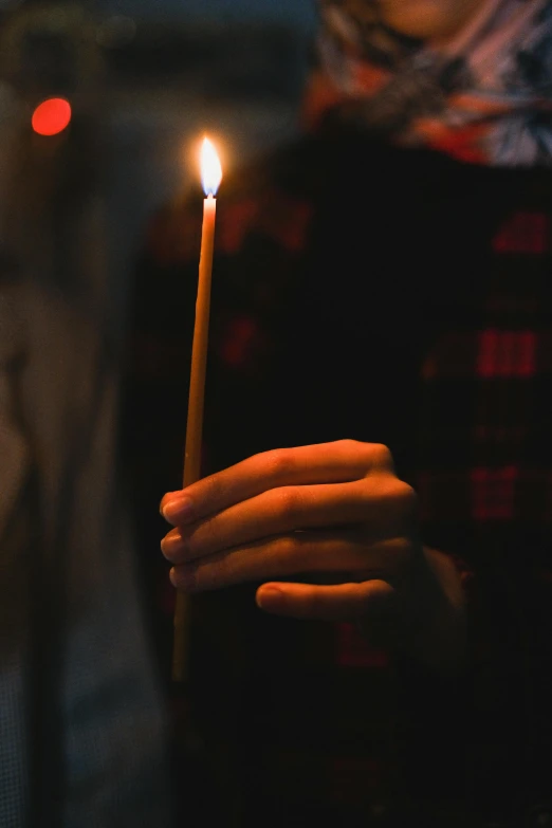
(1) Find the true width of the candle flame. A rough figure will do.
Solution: roughly 8 millimeters
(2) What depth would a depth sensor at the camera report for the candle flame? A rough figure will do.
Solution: roughly 447 millimeters
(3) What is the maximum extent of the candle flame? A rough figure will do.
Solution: roughly 22 millimeters
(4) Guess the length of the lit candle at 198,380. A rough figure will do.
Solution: roughly 198 millimeters
